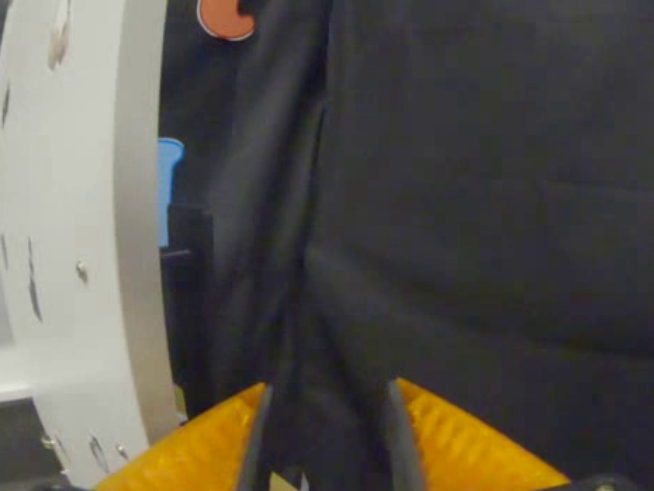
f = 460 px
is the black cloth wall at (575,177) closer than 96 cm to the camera Yes
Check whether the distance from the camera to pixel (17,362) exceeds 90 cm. No
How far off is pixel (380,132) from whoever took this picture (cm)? It's 98.1 cm away.
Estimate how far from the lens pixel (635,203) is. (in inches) Looks like 24.9 in.
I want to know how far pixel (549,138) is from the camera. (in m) 0.721 m or so.
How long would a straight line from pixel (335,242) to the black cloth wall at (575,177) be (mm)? Looks like 583 mm.
